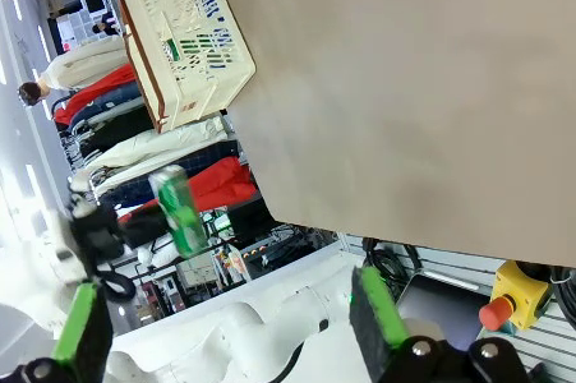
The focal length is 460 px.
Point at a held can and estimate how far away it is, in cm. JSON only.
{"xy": [178, 211], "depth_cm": 66.1}
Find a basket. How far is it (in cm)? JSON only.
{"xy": [190, 45], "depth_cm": 88.3}
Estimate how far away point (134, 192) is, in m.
2.264
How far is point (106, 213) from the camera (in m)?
0.657
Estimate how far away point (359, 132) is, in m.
0.611
